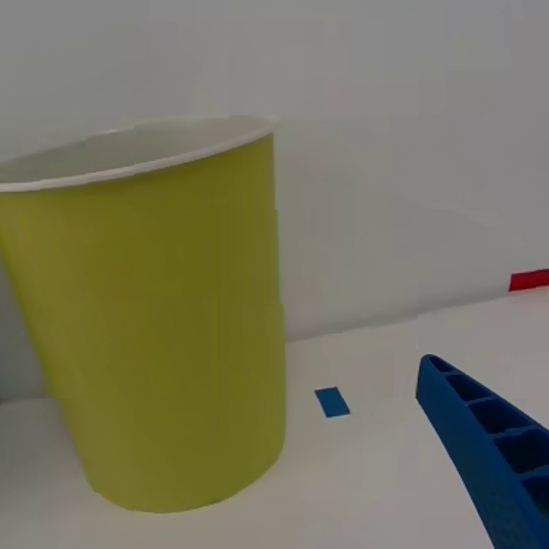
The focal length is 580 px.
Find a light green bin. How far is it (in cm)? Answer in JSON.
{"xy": [149, 315], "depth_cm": 32.8}
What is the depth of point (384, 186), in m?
0.534
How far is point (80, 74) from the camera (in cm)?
47.4
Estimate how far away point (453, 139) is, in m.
0.528
